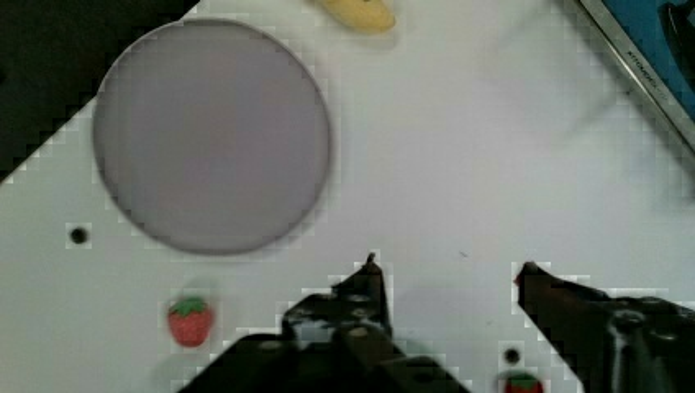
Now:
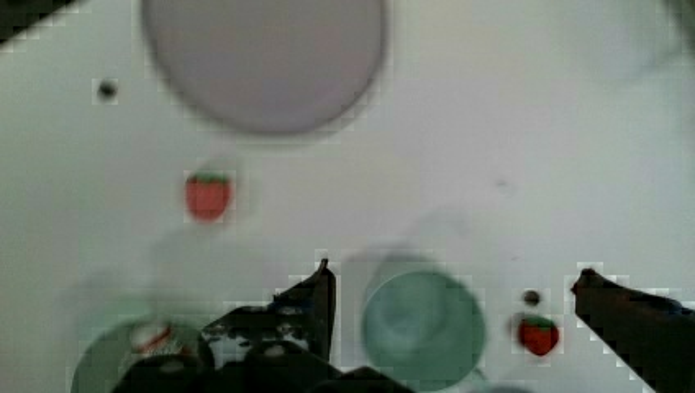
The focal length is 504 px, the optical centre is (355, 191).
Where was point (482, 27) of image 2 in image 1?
out of view
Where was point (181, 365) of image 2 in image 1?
on the gripper
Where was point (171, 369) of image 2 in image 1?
on the gripper
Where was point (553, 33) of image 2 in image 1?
out of view
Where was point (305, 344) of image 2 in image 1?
on the gripper
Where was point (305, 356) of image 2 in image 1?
on the gripper
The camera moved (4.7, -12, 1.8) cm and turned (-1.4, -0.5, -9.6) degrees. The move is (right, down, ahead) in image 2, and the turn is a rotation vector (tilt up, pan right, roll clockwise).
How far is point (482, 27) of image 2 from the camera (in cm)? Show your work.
Match in image 1: out of view, so can't triangulate
Depth ≈ 52.1 cm
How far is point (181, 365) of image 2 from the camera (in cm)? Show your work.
Match in image 1: it moves with the camera, so can't triangulate
Depth ≈ 9.4 cm
